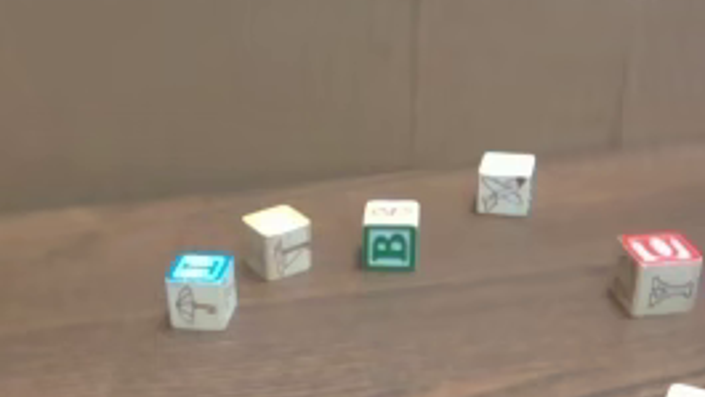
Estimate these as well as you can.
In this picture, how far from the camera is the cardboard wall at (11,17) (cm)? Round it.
57

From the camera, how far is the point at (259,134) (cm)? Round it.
63

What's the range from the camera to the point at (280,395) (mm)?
398

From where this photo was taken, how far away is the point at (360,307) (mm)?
473

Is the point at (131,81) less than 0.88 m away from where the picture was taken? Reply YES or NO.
YES

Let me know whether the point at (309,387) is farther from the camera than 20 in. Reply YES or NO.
NO

